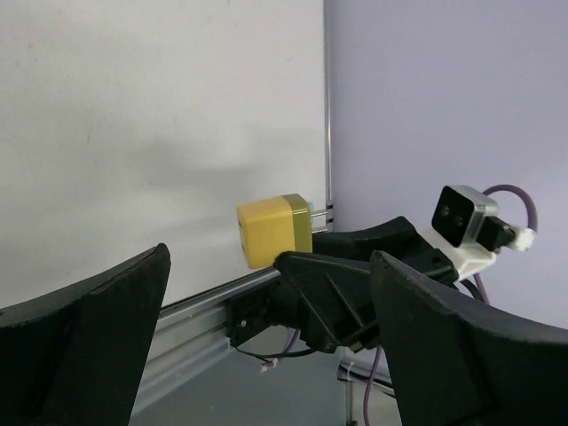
Right now, the yellow plug is 71 millimetres from the gripper tips.
